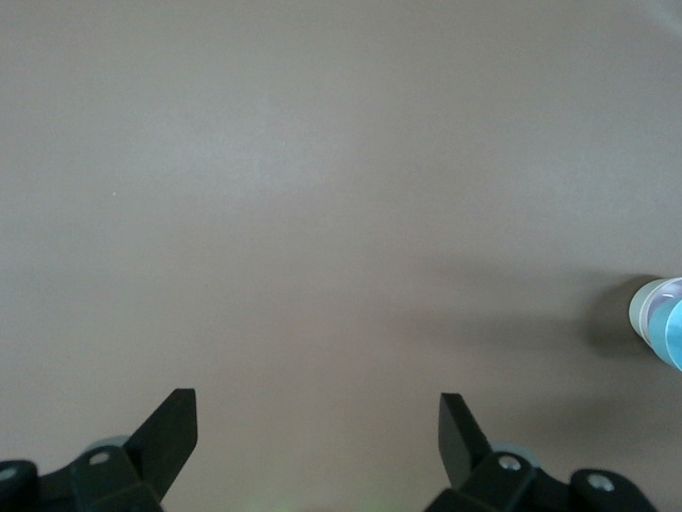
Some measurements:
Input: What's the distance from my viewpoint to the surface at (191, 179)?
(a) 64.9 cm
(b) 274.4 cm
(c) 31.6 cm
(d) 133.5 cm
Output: (a) 64.9 cm
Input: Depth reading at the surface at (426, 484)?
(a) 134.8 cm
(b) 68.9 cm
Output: (b) 68.9 cm
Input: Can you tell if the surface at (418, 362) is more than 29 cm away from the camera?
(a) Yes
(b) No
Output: (a) Yes
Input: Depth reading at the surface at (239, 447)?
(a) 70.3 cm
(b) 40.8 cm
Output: (a) 70.3 cm
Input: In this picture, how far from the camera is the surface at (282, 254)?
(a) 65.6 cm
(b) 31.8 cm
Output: (a) 65.6 cm
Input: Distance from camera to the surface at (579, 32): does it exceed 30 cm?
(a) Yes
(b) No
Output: (a) Yes
